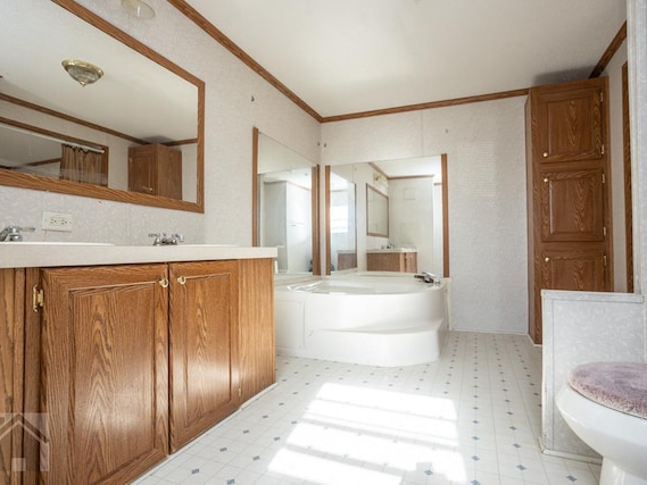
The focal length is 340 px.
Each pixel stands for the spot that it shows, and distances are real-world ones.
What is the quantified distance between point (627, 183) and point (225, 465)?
3172 mm

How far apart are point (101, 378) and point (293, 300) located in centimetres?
179

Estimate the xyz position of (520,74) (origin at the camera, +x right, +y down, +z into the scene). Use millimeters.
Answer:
(1830, -1563, 3158)

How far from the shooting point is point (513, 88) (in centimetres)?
342

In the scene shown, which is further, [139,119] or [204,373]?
[139,119]

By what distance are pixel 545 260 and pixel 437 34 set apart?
2114 millimetres

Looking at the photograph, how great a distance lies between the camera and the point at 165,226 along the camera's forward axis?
2.07 metres

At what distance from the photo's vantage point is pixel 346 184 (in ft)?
13.9

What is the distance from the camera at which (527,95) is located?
11.2 ft

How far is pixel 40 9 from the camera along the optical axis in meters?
1.50

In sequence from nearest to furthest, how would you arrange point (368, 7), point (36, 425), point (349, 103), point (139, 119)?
point (36, 425)
point (139, 119)
point (368, 7)
point (349, 103)

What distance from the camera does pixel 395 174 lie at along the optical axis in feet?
13.4

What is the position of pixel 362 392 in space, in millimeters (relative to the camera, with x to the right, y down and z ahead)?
(238, 919, 2104)

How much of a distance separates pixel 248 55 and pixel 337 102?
1262 mm

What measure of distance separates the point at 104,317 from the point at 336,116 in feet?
12.0

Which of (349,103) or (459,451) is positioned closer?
(459,451)

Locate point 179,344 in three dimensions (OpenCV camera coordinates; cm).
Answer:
(-60, 42, 144)

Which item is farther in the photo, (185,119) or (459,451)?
(185,119)

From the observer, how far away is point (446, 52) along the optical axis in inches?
111

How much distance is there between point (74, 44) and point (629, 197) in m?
3.54

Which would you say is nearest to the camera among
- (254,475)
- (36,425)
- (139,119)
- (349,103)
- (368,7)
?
(36,425)

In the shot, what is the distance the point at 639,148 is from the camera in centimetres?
132

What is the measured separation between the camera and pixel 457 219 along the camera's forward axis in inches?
146
